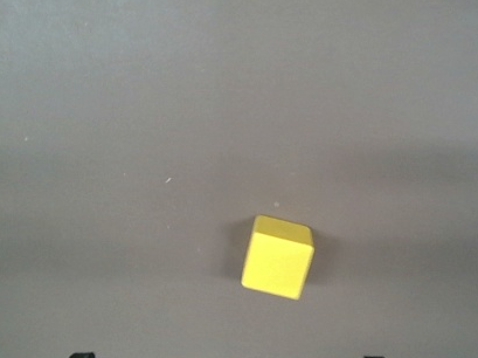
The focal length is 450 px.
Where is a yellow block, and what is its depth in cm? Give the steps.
Pixel: (279, 250)
Opposite edges: (269, 293), (287, 221)
Span in pixels = sqrt((287 - 269)^2 + (293 - 221)^2) = 74 px
Actual span: about 6.3 cm
Depth = focal length * actual span / span in pixels = 450 * 6.3 / 74 = 38.3 cm
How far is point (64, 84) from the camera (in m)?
0.383
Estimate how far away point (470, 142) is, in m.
0.380
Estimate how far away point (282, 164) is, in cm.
39.4
